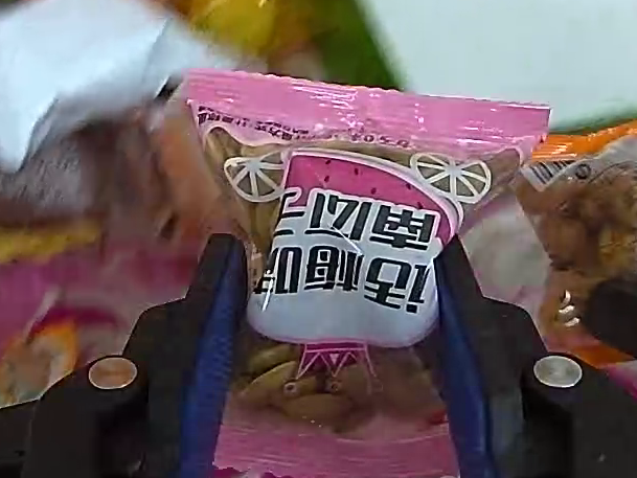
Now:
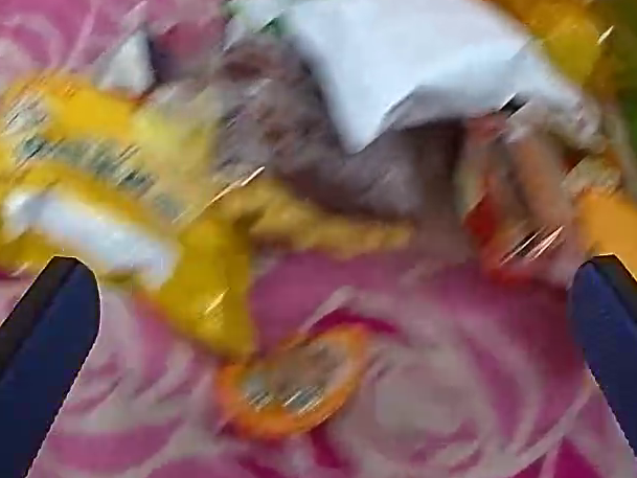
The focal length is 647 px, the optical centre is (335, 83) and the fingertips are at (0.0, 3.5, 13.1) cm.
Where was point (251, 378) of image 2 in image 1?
out of view
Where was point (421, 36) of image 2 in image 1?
[65, 46]
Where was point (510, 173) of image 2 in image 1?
[153, 160]
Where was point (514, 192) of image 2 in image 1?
[159, 179]
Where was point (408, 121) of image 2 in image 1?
[63, 130]
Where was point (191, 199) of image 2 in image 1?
out of view
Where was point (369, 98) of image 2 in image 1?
[16, 120]
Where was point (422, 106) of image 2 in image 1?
[69, 114]
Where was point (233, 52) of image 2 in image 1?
out of view
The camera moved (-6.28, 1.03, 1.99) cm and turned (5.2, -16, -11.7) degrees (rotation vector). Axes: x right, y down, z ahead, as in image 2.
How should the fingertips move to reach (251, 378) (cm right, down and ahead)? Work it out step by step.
In image 1: out of view, so can't triangulate
Depth by eye ≈ 18.9 cm
Right of the camera ≈ -2.7 cm
Down from the camera ≈ 9.4 cm
Offset = (right, down, depth) - fingertips = (-2.7, 9.4, 18.9) - (0.0, 3.5, 13.1) = (-2.7, 5.9, 5.8) cm
Between the fingers? no
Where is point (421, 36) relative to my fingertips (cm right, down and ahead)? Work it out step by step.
In image 1: (65, 46)
Lens distortion: too large to triangulate
Depth by eye ≈ 22.4 cm
Right of the camera = (x - centre x) × depth / focal length = (421 - 335) × 22.4 / 647 = 3.0 cm
Down from the camera = (y - centre y) × depth / focal length = (36 - 83) × 22.4 / 647 = -1.6 cm
Offset = (right, down, depth) - fingertips = (3.0, -1.6, 22.4) - (0.0, 3.5, 13.1) = (3.0, -5.1, 9.3) cm
Between the fingers? no
